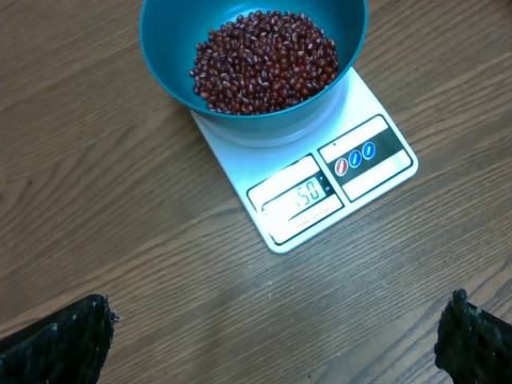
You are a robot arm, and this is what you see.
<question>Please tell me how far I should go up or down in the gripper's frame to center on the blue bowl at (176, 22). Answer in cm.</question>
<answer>Move the gripper 7.3cm up.</answer>
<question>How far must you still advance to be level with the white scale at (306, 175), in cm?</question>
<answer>Estimated 21.1cm.</answer>
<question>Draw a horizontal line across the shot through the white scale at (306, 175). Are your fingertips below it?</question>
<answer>Yes.</answer>
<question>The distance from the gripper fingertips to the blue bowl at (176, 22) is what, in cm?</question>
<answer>27.7cm from the fingertips.</answer>
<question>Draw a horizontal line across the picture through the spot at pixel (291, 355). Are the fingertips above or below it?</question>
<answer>The fingertips appear above the spot at pixel (291, 355) in the picture.</answer>
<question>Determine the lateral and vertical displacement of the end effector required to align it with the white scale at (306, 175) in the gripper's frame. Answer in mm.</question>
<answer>Shift 23mm to the right and 48mm down.</answer>
